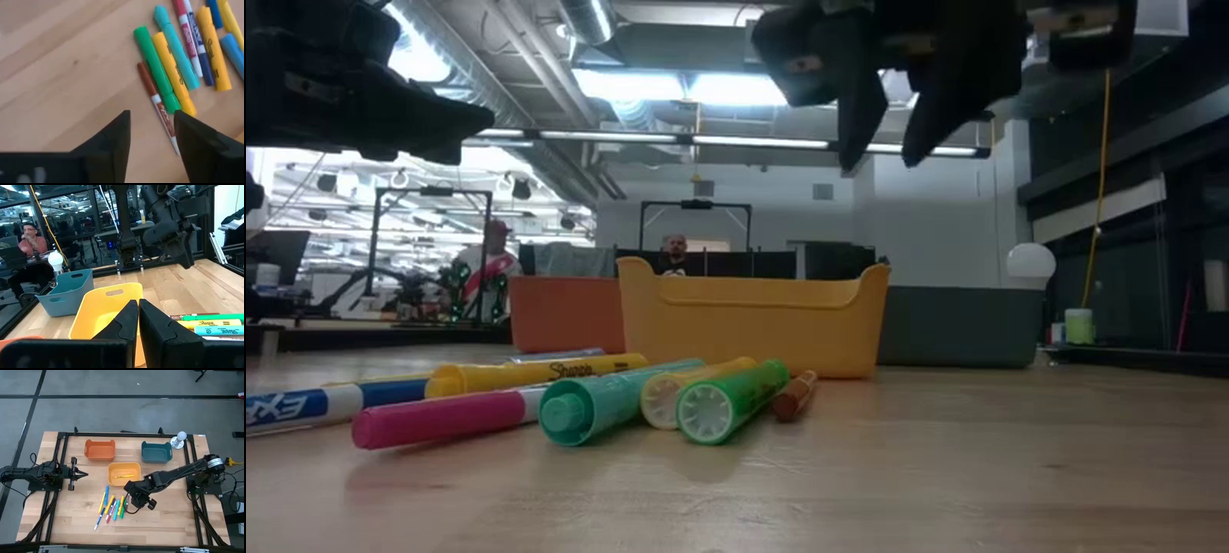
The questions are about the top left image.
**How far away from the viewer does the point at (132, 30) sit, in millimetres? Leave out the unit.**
234

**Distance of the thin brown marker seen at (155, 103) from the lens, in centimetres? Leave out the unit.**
21.3

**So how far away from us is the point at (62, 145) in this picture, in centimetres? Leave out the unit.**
20.8

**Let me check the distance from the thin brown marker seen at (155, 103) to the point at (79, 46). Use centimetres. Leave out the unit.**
12.6

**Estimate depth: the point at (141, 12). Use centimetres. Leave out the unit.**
23.8

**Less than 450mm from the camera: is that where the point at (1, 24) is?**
Yes.

